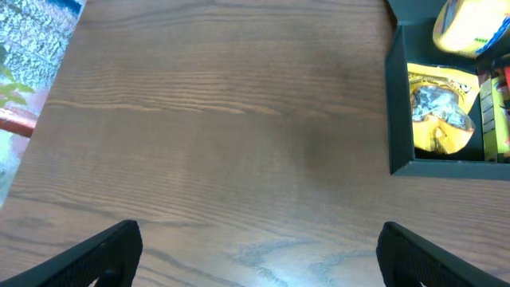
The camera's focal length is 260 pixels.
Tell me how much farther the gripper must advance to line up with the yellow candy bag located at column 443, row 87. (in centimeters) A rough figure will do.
25
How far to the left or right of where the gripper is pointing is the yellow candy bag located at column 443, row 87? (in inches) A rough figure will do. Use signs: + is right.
+9
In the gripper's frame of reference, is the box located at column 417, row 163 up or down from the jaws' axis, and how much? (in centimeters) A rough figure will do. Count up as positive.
-7
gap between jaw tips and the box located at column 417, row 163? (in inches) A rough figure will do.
10
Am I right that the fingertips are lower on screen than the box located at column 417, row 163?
yes
